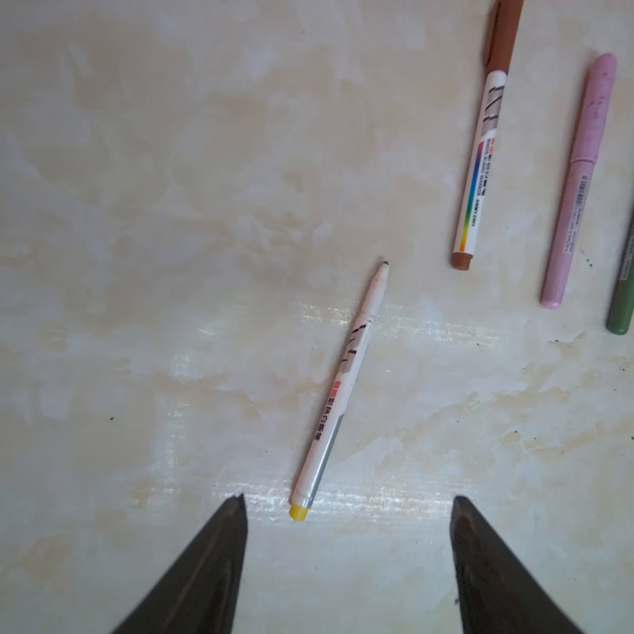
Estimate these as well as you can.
Input: Which would survive longer if the image were gradually cropped from the right: the white pen @ (308, 483) or the lilac pen @ (604, 69)?
Output: the white pen
Input: Starting at the white pen @ (308, 483) in the picture, which direction, right or left, leads horizontally to the lilac pen @ (604, 69)?
Output: right
